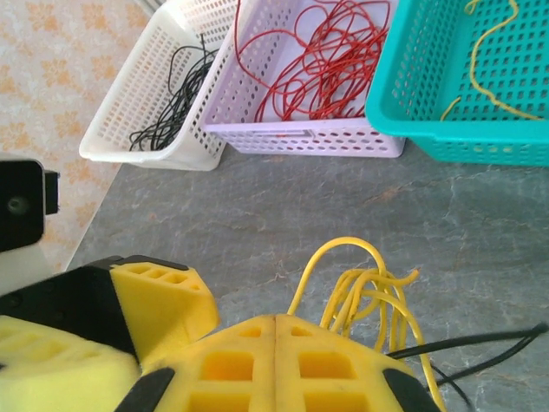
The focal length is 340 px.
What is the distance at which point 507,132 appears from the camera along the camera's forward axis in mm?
217

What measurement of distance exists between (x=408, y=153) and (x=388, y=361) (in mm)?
334

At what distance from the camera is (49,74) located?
2.059ft

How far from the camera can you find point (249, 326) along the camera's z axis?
0.082 m

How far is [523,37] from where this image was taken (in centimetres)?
34.6

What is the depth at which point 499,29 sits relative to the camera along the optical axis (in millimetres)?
363

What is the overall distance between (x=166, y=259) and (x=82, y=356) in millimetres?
399

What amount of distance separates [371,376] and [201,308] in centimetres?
10.5

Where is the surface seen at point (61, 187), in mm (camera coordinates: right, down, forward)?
(-426, -36, 675)

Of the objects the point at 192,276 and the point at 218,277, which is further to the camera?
the point at 218,277

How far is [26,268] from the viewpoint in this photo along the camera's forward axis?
0.159 m

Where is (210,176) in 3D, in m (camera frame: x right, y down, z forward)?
(-0.098, -0.045, 0.519)

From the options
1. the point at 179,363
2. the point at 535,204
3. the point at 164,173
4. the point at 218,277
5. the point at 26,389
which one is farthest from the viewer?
the point at 164,173

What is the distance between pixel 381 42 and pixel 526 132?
27.6 centimetres

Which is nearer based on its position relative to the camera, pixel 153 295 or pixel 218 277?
pixel 153 295

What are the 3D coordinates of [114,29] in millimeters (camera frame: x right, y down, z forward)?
(-337, -369, 705)

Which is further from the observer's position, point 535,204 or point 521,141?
point 535,204

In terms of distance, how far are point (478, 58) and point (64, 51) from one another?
69.5cm

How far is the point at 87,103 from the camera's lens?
27.09 inches

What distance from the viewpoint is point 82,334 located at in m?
0.170

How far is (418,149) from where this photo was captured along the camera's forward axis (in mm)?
360

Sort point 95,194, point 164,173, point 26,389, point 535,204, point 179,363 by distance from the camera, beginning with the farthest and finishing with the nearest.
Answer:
point 95,194, point 164,173, point 535,204, point 26,389, point 179,363

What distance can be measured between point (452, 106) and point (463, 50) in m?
0.077
